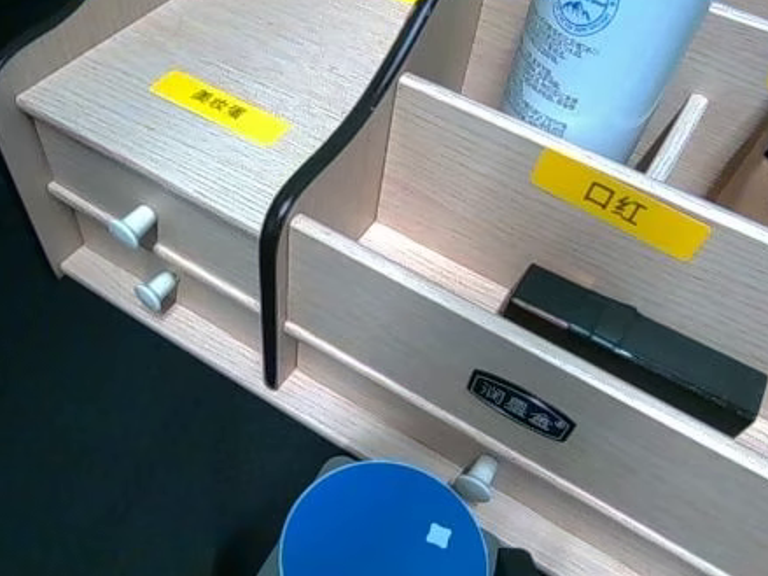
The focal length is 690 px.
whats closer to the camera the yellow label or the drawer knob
yellow label
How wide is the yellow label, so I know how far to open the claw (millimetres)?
12
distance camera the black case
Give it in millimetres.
204
